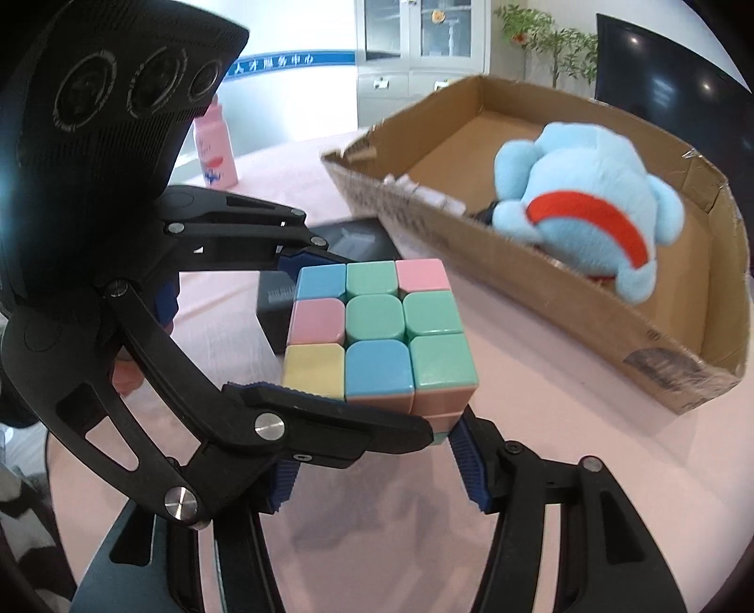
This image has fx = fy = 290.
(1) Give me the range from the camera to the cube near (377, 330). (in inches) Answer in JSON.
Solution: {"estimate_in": 3.9}
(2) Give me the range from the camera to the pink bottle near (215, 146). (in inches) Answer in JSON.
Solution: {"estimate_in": 14.3}
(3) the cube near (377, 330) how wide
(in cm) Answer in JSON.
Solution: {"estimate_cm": 2.0}
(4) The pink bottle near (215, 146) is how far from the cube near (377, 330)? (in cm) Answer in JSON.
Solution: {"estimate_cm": 46.1}
